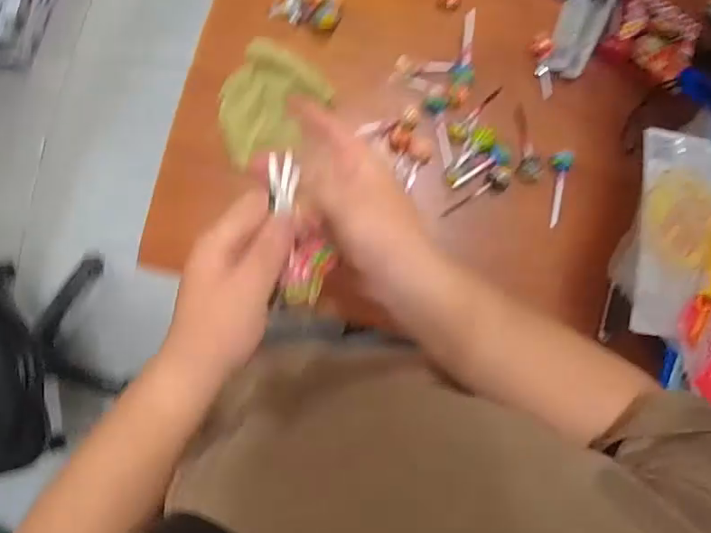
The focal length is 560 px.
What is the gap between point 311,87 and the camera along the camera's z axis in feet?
1.760

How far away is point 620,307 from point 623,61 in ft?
0.940

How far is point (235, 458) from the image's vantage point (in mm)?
269

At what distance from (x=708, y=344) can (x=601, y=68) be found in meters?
0.327

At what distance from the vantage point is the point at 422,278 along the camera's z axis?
32.0 centimetres

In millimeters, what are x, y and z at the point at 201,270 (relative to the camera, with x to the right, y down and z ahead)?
(-83, 2, 292)

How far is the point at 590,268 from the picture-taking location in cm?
59.4

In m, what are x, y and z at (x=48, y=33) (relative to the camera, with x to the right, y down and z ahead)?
(-0.894, -0.701, 1.354)

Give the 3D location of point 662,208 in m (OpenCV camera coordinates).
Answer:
(0.303, -0.060, 0.487)

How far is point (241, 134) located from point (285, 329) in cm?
20.6

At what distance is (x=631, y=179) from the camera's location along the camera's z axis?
1.983ft

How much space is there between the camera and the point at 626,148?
1.985 feet

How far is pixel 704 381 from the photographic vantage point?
46.7 centimetres

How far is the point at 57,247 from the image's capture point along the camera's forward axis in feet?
4.360

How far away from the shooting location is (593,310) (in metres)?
0.592
